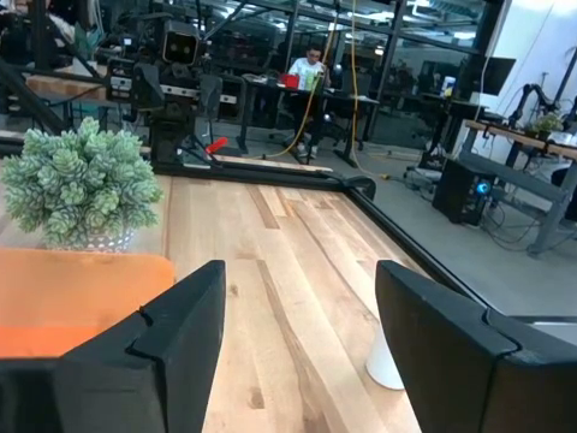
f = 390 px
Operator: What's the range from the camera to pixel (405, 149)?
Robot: ~4902 mm.
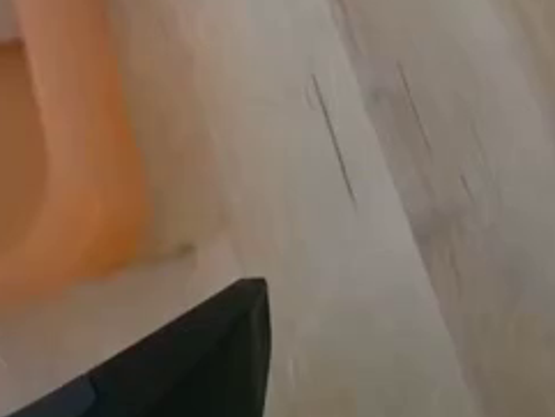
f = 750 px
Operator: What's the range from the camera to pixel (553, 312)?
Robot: ~199 mm.
